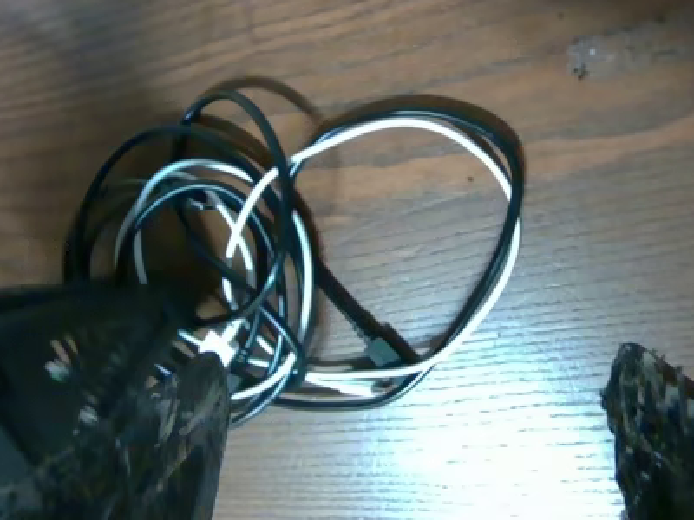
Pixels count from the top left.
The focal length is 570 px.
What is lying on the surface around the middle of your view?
It is a tangle of black and white cables.

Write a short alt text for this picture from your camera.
Black and white cables lie loosely coiled on a wood-grain surface, with dark gripper fingers at the lower edges.

Would the gripper still be short of the point at (x=377, y=351) after advancing 3 in in the direction it points? Reply YES or NO.
YES

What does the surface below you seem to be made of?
Wood, or a wood-look laminate

